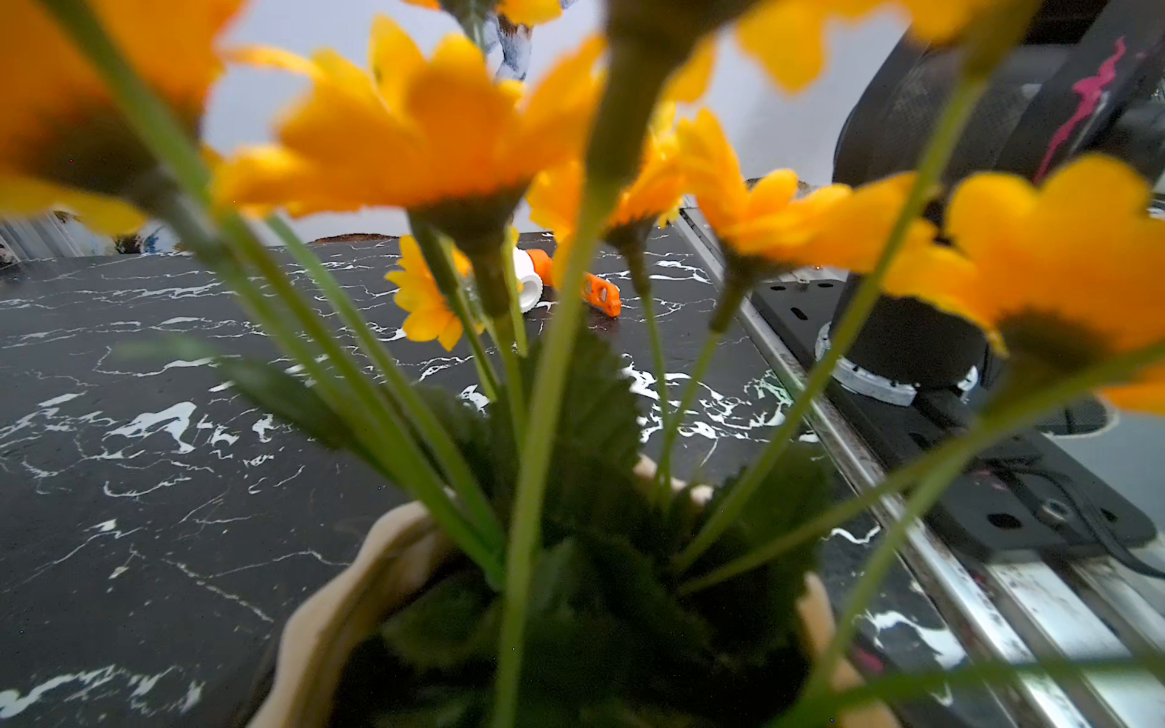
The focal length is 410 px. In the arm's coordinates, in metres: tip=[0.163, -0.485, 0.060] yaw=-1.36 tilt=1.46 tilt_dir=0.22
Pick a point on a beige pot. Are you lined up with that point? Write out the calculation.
Beige pot: at (313, 671)
Spot straight below the gripper: (570, 585)
Gap right in the picture ~ -0.043 m
Gap up in the picture ~ -0.021 m
Picture right, in the arm's axes = (cos(yaw), sin(yaw)) = (cos(-1.36), sin(-1.36)) = (0.209, -0.978)
Picture up, in the arm's axes = (-sin(yaw), cos(yaw)) = (0.978, 0.209)
Move = gap right * picture right + gap up * picture up = -0.043 * (0.209, -0.978) + (-0.021) * (0.978, 0.209) = (-0.030, 0.038) m
Target = tip + move = (0.163, -0.485) + (-0.030, 0.038) = (0.133, -0.447) m
Distance to move = sqrt((-0.030)**2 + 0.038**2) = 0.048 m
Lined up (within 0.02 m)? 0.048 >= 0.02, so no
